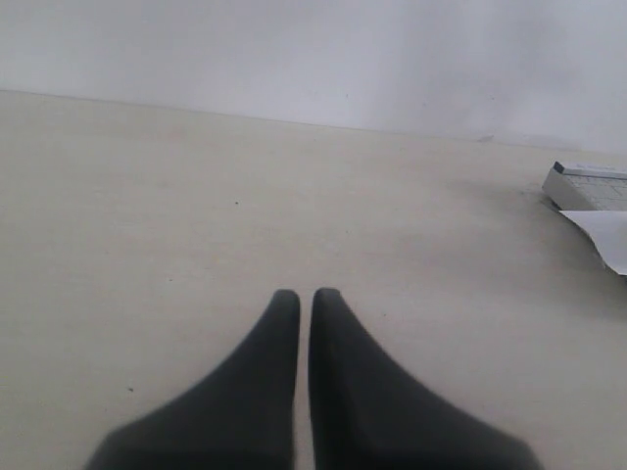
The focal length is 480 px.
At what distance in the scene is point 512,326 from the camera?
39.0 centimetres

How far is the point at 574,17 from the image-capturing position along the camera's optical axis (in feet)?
2.022

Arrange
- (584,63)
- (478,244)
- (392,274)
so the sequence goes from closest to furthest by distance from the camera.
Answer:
(392,274), (478,244), (584,63)

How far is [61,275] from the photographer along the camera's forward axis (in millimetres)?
361

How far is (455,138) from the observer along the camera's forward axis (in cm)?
71.0

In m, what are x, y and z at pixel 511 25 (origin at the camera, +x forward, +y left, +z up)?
(0.616, -0.253, 0.237)

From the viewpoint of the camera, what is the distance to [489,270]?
448 mm

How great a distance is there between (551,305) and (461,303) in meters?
0.083

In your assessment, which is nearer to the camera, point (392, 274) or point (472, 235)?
point (392, 274)

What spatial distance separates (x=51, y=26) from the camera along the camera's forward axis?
57.0 centimetres

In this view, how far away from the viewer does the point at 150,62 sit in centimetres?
60.4

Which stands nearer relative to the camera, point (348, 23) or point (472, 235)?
point (472, 235)

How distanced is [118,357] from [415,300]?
22.8 cm

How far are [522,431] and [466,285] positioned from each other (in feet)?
0.453

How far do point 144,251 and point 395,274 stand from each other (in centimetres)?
21.3

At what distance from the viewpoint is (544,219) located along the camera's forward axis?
0.547 meters

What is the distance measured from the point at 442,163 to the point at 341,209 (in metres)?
0.204

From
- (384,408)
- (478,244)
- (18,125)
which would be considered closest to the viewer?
(384,408)

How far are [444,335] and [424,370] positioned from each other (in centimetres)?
4.3

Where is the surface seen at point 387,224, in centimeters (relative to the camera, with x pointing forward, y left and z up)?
(48.8, -7.7, -1.1)

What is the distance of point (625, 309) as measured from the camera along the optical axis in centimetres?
43.2

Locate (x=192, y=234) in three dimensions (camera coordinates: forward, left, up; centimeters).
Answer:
(42.6, 10.5, -1.8)

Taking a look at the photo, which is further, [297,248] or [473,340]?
[297,248]
